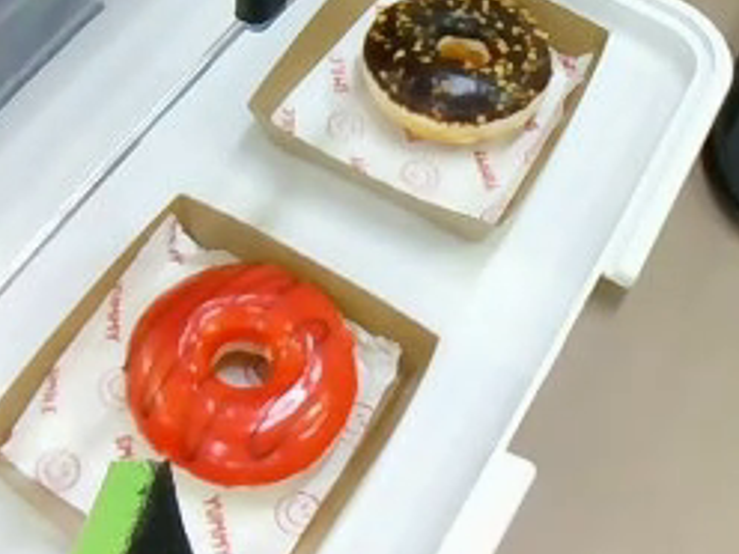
Question: If this image had been mistakenly mirrored left-to-right, on which side of the red donut seen at (230, 433) would the chocolate donut seen at (457, 61) appear, left or right?
Answer: left

Question: Packing a shelf left to right in the order shown in the photo, does the chocolate donut seen at (457, 61) go in before or after the red donut seen at (230, 433)?
Answer: after

